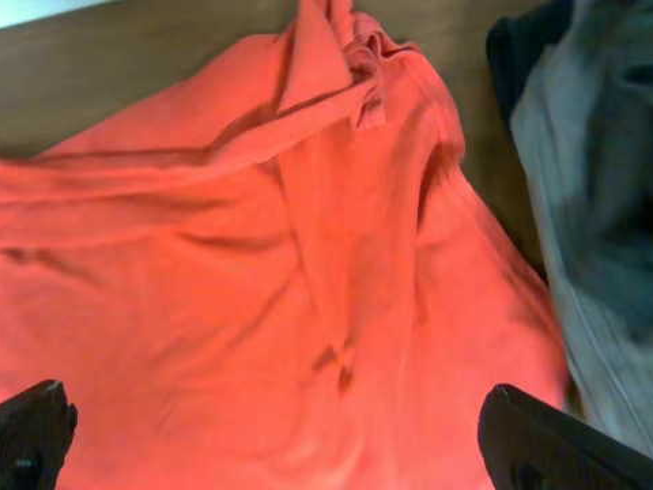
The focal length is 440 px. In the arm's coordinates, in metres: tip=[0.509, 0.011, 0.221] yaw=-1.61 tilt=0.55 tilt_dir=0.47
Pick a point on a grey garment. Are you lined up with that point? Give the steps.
Grey garment: pixel (642, 368)
Spot straight below the gripper: (367, 307)
Offset right in the picture ~ 0.134 m
Offset up in the picture ~ -0.017 m
Picture right, in the arm's axes = (cos(yaw), sin(yaw)) = (cos(-1.61), sin(-1.61)) = (-0.039, -0.999)
Picture up, in the arm's axes = (-sin(yaw), cos(yaw)) = (0.999, -0.039)
Move = offset right * picture right + offset up * picture up = 0.134 * (-0.039, -0.999) + (-0.017) * (0.999, -0.039) = (-0.022, -0.133) m
Goal = tip + move = (0.509, 0.011) + (-0.022, -0.133) = (0.487, -0.122) m
Length of the move = sqrt((-0.022)**2 + (-0.133)**2) = 0.135 m
Lined up (within 0.02 m)? 0.135 >= 0.02, so no
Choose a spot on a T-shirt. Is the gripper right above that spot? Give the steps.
T-shirt: pixel (241, 264)
Spot straight below the gripper: (367, 307)
Offset right in the picture ~ -0.096 m
Offset up in the picture ~ 0.030 m
Picture right, in the arm's axes = (cos(yaw), sin(yaw)) = (cos(-1.61), sin(-1.61)) = (-0.039, -0.999)
Picture up, in the arm's axes = (-sin(yaw), cos(yaw)) = (0.999, -0.039)
Move = offset right * picture right + offset up * picture up = -0.096 * (-0.039, -0.999) + 0.030 * (0.999, -0.039) = (0.034, 0.095) m
Goal = tip + move = (0.509, 0.011) + (0.034, 0.095) = (0.543, 0.106) m
Length of the move = sqrt(0.034**2 + 0.095**2) = 0.101 m
Lined up (within 0.02 m)? 0.101 >= 0.02, so no
